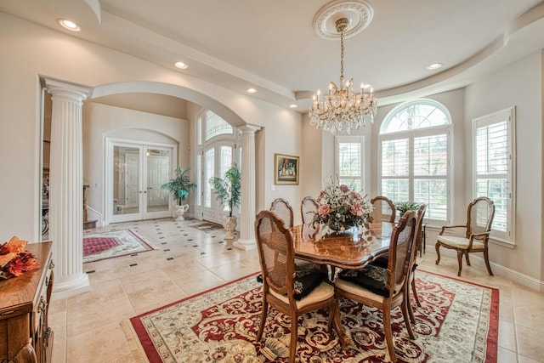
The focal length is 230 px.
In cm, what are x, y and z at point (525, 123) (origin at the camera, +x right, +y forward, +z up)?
(342, 308, 78)

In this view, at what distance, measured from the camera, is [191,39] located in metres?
2.94

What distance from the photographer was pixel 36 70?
244 cm

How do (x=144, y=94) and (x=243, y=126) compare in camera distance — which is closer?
(x=243, y=126)

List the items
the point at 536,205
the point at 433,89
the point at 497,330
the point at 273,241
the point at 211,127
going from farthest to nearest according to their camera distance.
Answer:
the point at 211,127, the point at 433,89, the point at 536,205, the point at 497,330, the point at 273,241

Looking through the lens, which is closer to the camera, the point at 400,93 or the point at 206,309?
the point at 206,309

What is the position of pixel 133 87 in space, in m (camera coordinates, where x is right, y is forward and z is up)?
(-1.99, 3.27, 1.34)

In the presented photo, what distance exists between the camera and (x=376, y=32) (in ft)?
9.05

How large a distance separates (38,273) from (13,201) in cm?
186

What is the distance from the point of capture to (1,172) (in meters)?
2.27

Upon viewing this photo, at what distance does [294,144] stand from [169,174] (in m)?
5.40

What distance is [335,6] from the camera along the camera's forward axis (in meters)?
2.31

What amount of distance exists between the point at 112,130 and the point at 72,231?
5474 mm

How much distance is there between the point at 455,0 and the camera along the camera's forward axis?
2.26m

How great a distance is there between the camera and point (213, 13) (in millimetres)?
2463

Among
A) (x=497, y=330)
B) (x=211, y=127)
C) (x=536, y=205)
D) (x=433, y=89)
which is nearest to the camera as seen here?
(x=497, y=330)

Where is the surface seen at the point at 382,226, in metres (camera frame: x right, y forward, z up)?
(1.47, 3.02, -0.60)

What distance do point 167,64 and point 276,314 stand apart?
3.52 metres

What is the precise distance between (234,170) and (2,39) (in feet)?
12.2

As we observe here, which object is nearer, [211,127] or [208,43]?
[208,43]

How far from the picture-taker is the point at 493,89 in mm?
3545

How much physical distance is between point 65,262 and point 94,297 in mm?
531

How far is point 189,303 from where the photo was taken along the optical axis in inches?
100
